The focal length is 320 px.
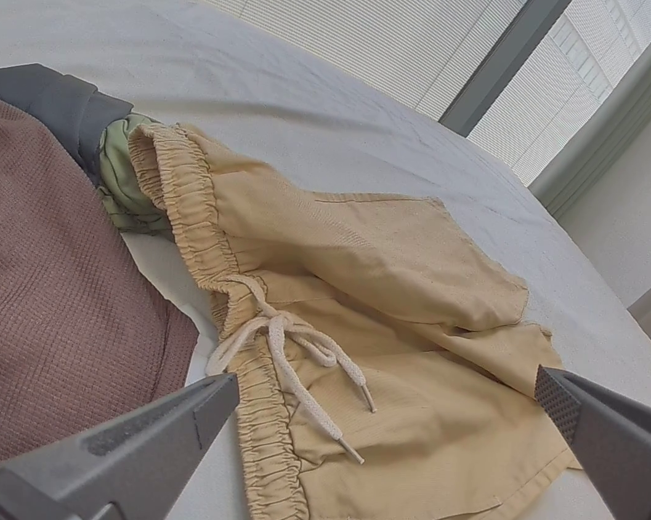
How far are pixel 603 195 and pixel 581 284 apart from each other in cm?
143.6

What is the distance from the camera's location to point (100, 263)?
0.545ft

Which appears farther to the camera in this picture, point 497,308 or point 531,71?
point 531,71

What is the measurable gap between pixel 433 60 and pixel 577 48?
794 mm

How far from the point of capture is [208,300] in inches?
8.87

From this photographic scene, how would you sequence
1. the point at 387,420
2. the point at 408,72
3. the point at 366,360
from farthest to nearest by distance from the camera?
1. the point at 408,72
2. the point at 366,360
3. the point at 387,420

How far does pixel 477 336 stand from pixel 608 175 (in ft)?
6.98

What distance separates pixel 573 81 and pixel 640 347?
1.39 metres

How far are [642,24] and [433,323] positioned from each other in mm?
2199

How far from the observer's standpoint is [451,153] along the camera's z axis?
923 millimetres

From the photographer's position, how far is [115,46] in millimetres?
363

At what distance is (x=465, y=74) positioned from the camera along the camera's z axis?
1.24m

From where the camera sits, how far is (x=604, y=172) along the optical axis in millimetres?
1516

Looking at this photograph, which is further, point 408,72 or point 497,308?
point 408,72

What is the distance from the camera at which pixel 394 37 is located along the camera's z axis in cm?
108.1

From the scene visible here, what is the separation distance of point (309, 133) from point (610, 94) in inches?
75.06

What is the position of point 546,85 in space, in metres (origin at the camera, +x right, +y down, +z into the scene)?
(1.091, -0.863, 1.200)

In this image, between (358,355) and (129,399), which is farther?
(358,355)

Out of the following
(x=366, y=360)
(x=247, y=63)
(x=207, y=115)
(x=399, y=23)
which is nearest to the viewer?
(x=366, y=360)

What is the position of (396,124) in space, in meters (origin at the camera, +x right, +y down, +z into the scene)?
(0.191, -0.378, 0.821)

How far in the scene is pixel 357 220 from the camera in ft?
1.25

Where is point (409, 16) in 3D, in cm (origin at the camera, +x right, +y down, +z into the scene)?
(30.8, -97.1, 102.2)

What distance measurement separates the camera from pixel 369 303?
0.24 meters
